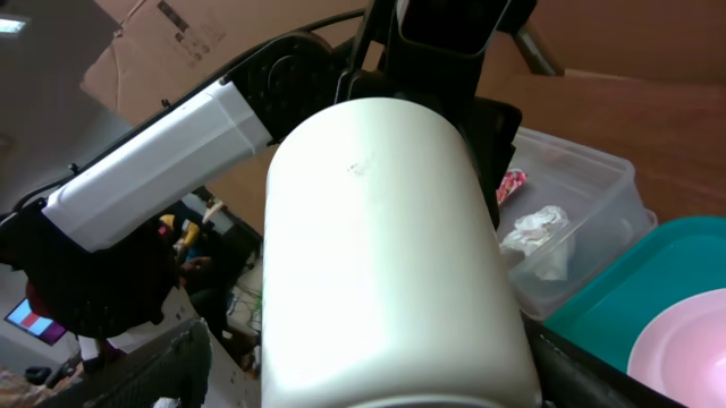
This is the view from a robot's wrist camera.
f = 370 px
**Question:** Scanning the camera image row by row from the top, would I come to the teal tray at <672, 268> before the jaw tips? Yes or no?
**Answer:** Yes.

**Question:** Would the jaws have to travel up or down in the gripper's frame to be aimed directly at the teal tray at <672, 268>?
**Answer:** In the gripper's frame, pointing straight at the teal tray at <672, 268> requires the gripper to move down.

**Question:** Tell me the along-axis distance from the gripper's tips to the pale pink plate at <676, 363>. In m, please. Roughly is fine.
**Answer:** 0.16 meters along the approach axis.

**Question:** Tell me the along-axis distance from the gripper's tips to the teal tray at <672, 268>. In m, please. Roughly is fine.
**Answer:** 0.25 meters along the approach axis.

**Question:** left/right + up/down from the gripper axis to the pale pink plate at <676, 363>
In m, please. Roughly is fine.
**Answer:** The alignment correction needed for the pale pink plate at <676, 363> in gripper coordinates is 0.27 meters right and 0.19 meters down.

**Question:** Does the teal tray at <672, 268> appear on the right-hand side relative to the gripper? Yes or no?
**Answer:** Yes.

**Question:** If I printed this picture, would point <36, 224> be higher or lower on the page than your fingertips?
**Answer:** Point <36, 224> is higher in the picture.

